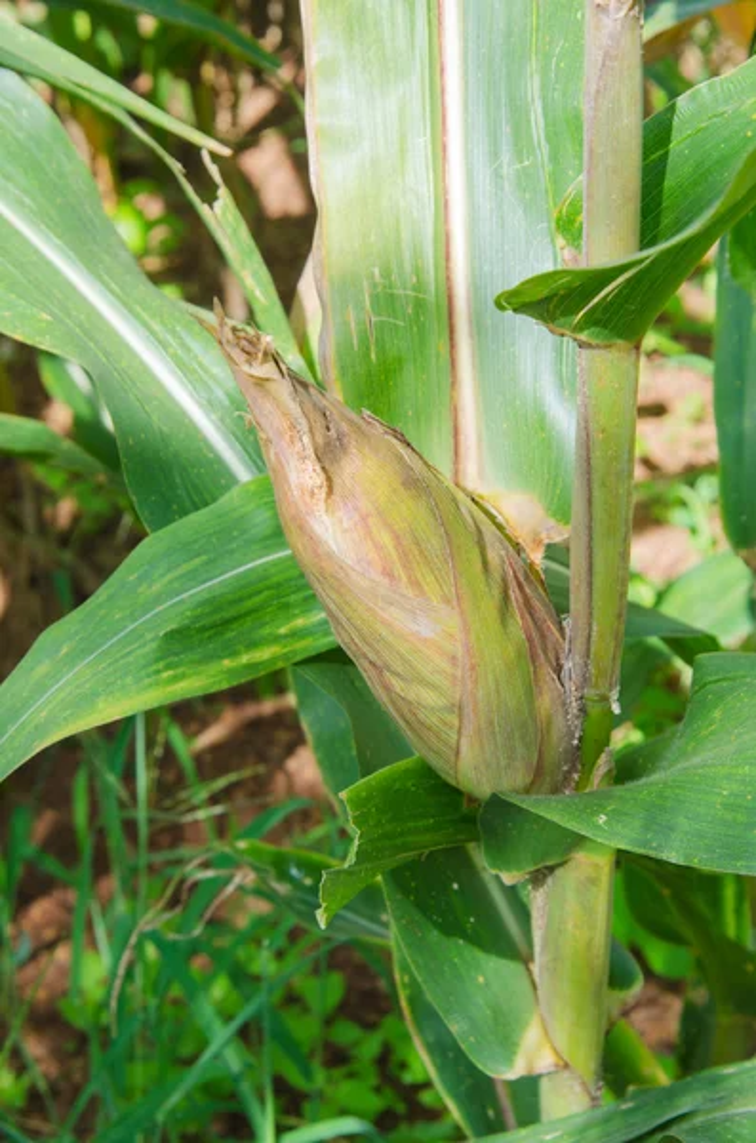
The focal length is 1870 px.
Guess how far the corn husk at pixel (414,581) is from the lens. 0.662 m
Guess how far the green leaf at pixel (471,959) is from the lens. 0.856 m
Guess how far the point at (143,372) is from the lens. 0.871 m
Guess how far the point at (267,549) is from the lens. 0.771 m
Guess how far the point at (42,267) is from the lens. 0.878 m
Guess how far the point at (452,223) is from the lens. 0.765 m
